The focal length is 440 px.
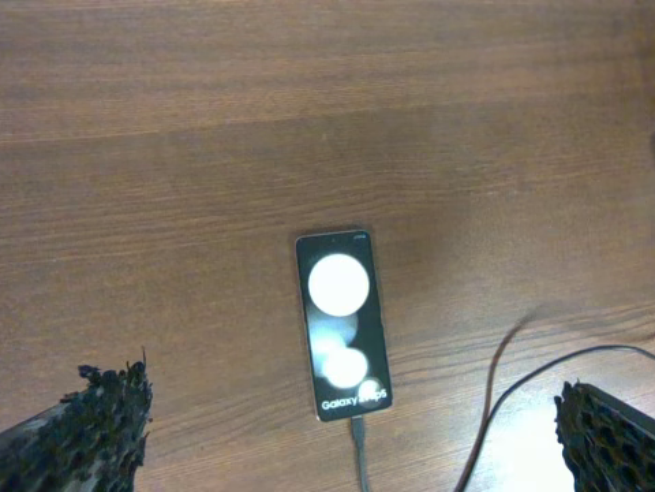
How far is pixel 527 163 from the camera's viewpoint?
1.523 ft

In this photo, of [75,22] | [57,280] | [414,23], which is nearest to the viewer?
[57,280]

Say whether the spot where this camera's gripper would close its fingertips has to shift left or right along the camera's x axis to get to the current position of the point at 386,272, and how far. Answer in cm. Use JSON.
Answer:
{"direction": "right", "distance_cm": 5.1}

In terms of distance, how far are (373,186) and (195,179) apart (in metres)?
0.163

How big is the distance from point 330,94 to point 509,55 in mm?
214

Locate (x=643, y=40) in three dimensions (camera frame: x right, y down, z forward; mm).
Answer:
(393, -256, 516)

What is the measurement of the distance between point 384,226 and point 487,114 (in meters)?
0.173

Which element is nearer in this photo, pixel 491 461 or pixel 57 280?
pixel 57 280

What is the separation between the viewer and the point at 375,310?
408mm

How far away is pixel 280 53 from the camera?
1.418ft

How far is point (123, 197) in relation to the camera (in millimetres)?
392

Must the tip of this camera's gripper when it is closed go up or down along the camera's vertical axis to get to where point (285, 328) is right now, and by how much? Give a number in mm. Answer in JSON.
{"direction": "down", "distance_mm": 40}

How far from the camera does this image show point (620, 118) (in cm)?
49.4

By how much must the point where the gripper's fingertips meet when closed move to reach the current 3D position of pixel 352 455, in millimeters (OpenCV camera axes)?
(16, 153, 299)

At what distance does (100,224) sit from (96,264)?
0.033 m

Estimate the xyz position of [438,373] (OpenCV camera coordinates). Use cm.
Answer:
(10.7, 12.2, 41.7)

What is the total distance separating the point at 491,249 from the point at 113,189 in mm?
357

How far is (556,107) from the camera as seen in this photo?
0.480m

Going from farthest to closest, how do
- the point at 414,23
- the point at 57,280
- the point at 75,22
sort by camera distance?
the point at 414,23
the point at 75,22
the point at 57,280

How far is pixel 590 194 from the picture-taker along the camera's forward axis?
1.551 feet

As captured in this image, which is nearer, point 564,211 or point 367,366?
point 367,366

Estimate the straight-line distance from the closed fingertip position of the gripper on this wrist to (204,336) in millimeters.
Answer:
316

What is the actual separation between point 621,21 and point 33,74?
0.635 metres

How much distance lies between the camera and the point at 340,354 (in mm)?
397

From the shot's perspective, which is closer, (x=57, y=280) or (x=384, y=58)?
(x=57, y=280)

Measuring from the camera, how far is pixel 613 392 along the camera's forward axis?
44.6 centimetres

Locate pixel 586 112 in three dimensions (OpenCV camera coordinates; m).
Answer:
(0.298, -0.154, 0.486)
